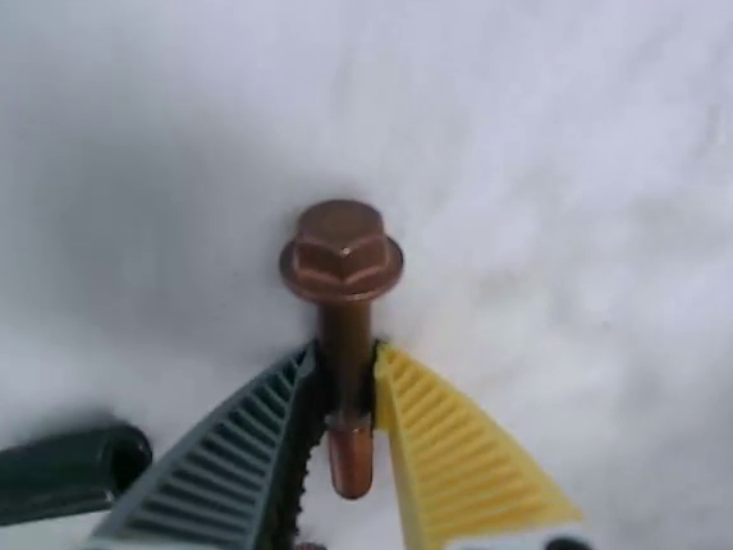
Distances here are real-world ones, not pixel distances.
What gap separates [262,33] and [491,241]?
5.4 cm

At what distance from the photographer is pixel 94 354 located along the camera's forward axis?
13.0cm

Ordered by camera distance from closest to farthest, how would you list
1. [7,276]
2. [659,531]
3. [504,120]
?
[504,120] < [7,276] < [659,531]

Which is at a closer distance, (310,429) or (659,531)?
(310,429)

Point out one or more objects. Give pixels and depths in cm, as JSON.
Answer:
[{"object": "copper bolt", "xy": [340, 269], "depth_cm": 9.8}, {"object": "loose black sleeve", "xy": [59, 472], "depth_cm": 12.8}]

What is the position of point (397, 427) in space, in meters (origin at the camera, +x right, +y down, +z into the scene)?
(0.006, 0.028, 0.105)

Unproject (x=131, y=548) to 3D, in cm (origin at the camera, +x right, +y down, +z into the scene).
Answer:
(-3.1, 3.5, 7.6)

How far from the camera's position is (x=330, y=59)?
94mm

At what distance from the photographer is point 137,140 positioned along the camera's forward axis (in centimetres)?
10.3

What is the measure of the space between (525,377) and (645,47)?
2.75 inches

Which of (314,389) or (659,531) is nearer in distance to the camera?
(314,389)

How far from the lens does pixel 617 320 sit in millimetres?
118

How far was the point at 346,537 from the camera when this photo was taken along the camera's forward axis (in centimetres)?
16.0

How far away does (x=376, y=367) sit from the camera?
0.383 feet

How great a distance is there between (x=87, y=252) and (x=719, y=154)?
0.389ft

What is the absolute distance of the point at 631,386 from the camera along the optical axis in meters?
0.127

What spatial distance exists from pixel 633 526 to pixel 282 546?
0.359 feet

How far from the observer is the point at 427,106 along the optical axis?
97 millimetres
